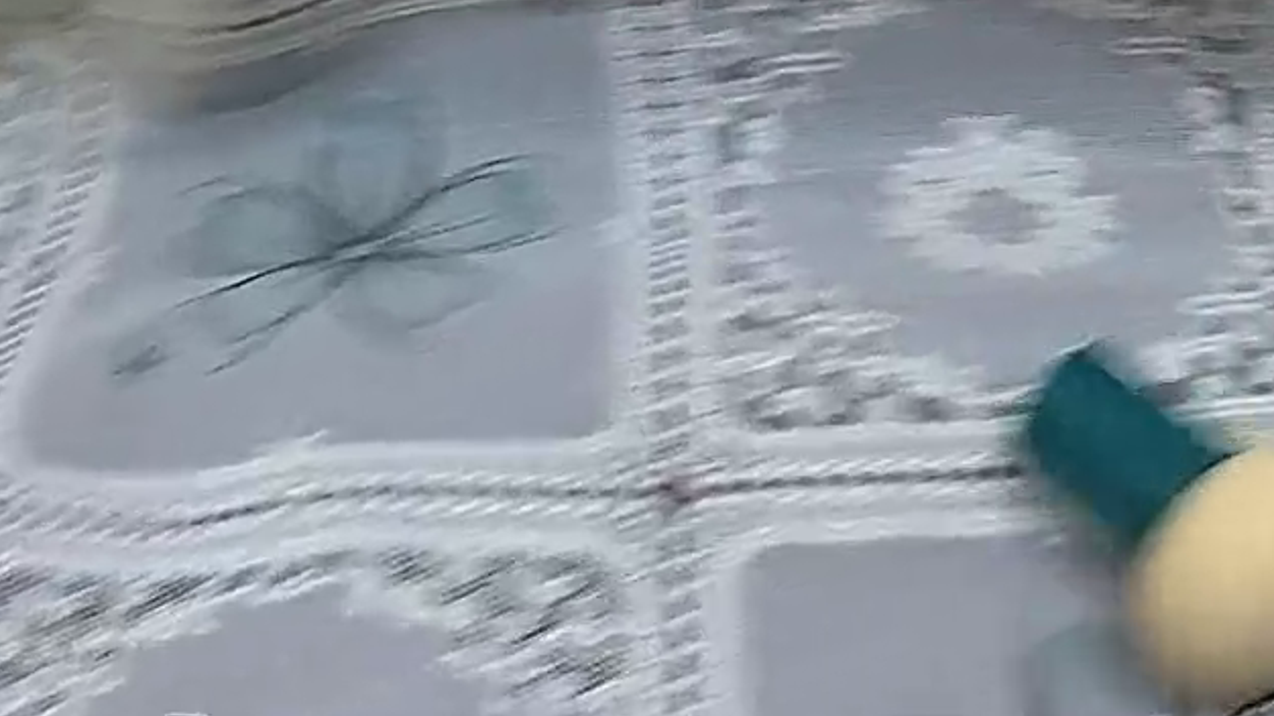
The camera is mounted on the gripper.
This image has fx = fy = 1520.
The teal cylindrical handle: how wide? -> My estimate is 0.8 inches.
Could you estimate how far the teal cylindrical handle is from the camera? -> 8.7 inches or so.
